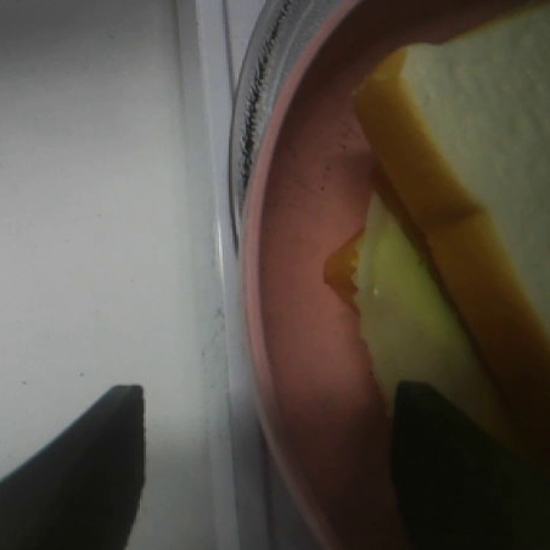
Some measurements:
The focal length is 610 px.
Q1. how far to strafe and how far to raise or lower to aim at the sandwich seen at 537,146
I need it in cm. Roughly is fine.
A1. 6 centimeters to the right, 5 centimeters up

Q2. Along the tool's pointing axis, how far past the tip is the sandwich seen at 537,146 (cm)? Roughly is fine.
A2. 4 centimeters

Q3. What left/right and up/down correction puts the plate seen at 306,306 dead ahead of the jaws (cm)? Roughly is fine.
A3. 1 centimeter to the right, 1 centimeter up

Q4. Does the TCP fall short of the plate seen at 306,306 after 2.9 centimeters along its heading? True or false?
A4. True

